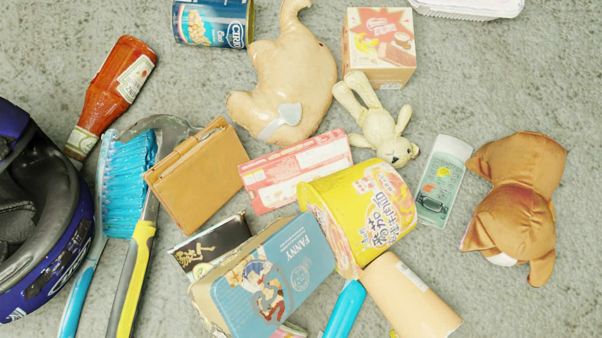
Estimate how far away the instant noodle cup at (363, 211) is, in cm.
55.9
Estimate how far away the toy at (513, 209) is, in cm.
57.3
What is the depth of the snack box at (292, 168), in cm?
59.4
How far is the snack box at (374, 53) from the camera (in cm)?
62.8
